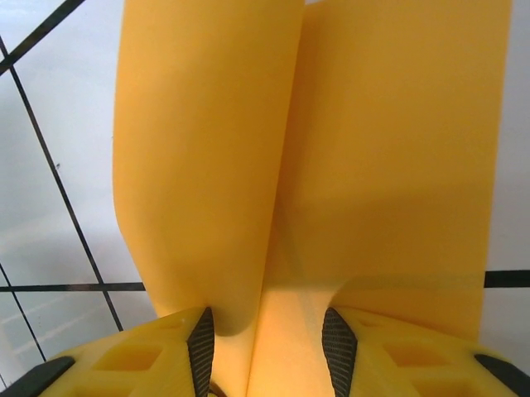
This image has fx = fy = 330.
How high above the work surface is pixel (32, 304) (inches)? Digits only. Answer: 0.0
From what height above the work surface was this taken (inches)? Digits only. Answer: 3.0
